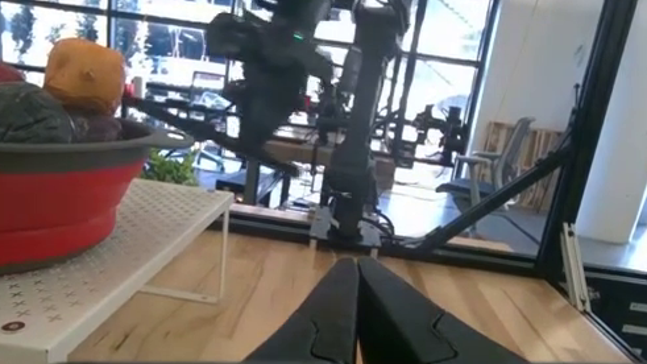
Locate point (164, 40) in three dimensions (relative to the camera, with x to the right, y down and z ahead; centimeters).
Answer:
(-169.5, -150.1, 458.0)

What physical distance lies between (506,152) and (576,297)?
262.2 cm

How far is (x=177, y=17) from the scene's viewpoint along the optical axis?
179.01 inches

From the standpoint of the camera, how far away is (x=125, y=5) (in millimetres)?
4562

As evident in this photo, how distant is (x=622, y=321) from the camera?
728 millimetres

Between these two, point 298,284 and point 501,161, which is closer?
point 298,284

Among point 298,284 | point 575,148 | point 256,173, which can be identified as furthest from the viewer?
point 256,173

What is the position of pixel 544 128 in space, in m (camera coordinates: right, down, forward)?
(2.200, -0.528, 4.248)

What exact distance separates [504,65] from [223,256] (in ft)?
14.492

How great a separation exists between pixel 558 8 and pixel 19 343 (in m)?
4.884

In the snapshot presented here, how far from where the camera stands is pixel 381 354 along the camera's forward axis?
0.078m

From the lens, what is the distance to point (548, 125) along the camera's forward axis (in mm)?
4233

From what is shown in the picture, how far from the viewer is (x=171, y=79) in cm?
461.7

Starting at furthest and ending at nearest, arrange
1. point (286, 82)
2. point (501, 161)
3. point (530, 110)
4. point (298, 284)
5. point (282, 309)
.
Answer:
point (530, 110) → point (501, 161) → point (298, 284) → point (282, 309) → point (286, 82)

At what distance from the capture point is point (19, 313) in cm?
20.4

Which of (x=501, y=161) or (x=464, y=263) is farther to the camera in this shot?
(x=501, y=161)

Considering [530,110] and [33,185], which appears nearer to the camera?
[33,185]

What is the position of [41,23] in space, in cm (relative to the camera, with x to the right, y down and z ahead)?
(-303.3, -170.4, 461.5)

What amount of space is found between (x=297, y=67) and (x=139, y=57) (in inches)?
188.31

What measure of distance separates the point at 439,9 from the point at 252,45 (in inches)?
175.50

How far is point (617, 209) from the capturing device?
12.124 feet

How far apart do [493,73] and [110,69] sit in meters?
4.563

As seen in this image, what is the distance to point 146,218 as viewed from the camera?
1.187 ft
